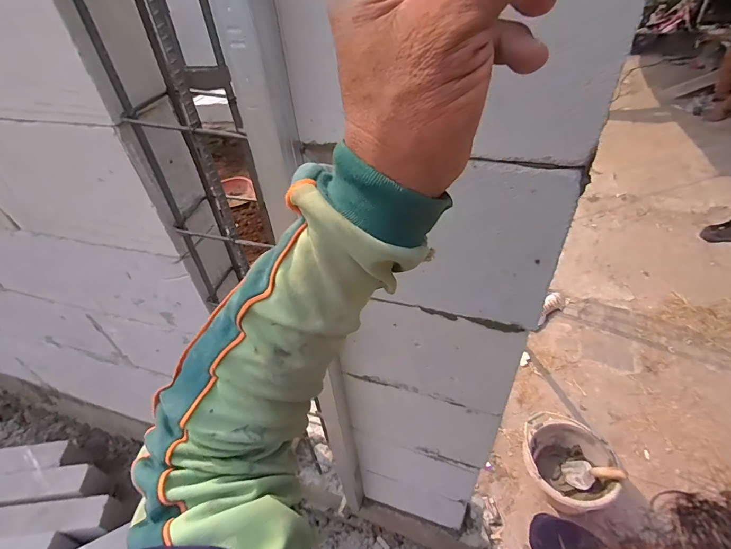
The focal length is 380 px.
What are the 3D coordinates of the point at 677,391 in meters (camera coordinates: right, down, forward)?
(1.273, 0.477, 1.559)

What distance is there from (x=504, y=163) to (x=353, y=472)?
81.3cm

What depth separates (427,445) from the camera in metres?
0.72

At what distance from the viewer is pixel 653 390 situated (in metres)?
1.56

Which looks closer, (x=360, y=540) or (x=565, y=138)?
(x=565, y=138)

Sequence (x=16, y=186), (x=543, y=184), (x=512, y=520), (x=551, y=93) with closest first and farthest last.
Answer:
(x=551, y=93), (x=543, y=184), (x=16, y=186), (x=512, y=520)

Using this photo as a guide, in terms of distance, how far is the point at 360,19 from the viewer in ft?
0.48

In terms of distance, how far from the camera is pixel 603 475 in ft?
3.92

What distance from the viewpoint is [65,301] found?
817 millimetres

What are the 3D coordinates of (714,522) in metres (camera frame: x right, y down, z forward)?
(1.132, 0.803, 1.238)

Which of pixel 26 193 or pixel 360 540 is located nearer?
pixel 26 193

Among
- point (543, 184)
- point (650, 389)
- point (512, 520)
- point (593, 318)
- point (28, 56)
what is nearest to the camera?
point (543, 184)

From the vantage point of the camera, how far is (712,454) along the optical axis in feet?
4.52

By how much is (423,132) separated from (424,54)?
27mm

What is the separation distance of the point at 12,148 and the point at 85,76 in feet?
0.78

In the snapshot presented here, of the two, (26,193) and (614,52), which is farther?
(26,193)

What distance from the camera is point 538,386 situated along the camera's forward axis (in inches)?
63.82

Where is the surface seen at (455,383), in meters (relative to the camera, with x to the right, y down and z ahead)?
(0.133, 0.160, 0.562)

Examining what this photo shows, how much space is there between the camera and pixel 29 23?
1.319 feet

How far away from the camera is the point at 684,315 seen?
185.6cm

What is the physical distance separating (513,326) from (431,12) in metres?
0.38

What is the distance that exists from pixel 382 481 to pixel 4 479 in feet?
4.53

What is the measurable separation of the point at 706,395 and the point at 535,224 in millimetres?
1771
